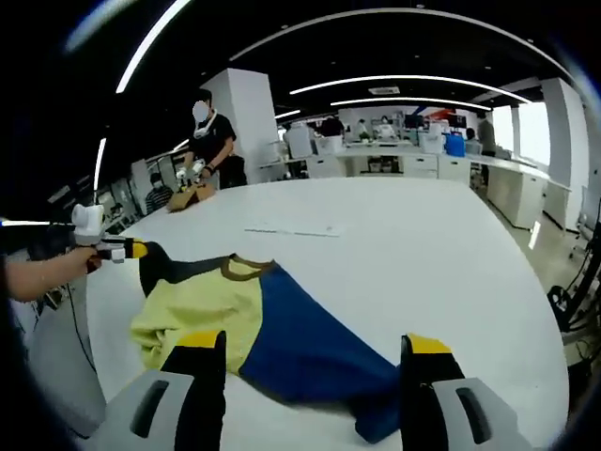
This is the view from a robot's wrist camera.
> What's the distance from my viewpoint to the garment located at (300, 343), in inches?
approx. 8.8 in
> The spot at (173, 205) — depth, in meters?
approx. 1.169 m
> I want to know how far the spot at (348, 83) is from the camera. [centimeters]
approx. 423.4 cm
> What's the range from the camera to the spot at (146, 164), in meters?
approx. 4.017 m
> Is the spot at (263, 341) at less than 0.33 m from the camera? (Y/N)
Y
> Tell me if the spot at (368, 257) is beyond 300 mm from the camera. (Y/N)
Y
